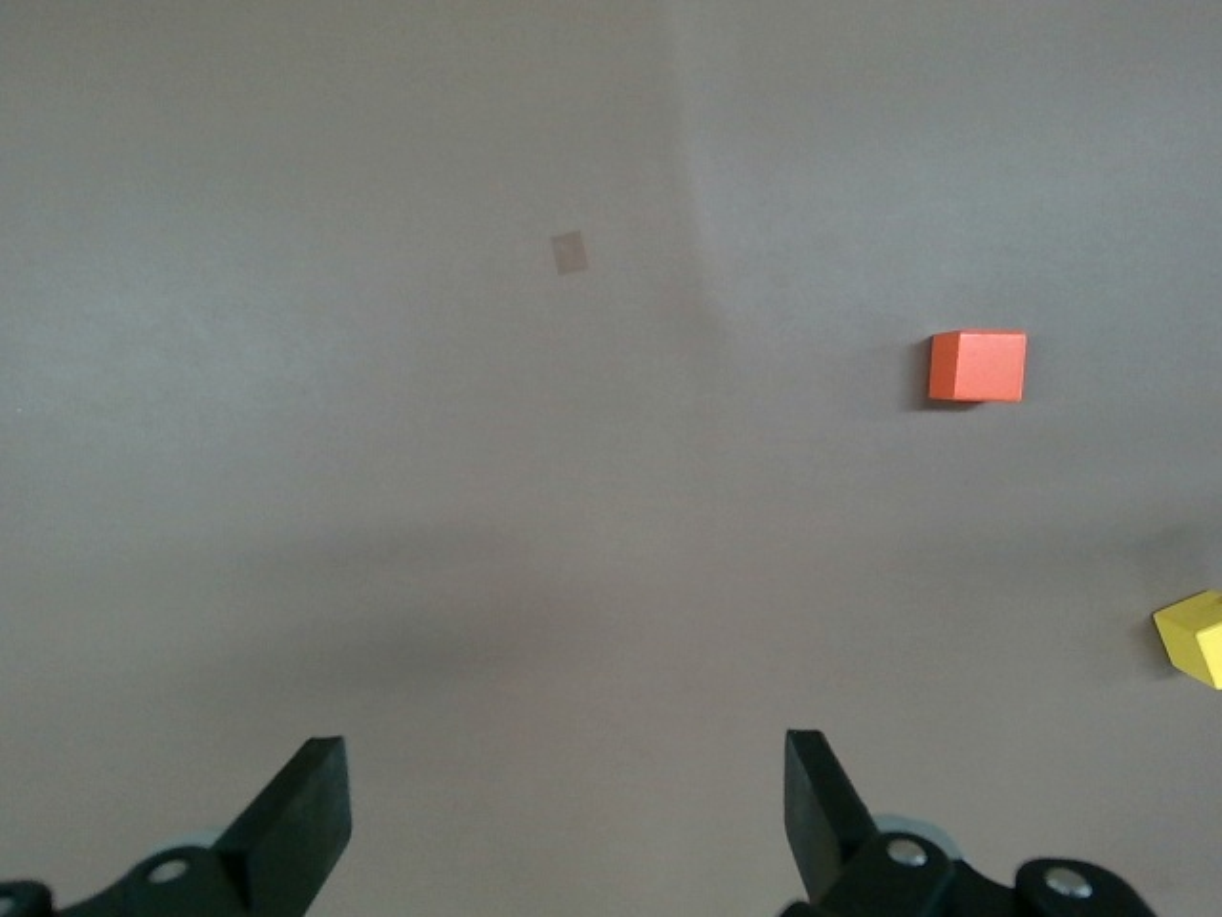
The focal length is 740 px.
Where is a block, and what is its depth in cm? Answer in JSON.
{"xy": [978, 363], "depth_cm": 52.3}
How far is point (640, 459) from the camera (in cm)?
58.1
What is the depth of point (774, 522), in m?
0.584
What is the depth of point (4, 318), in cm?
57.9
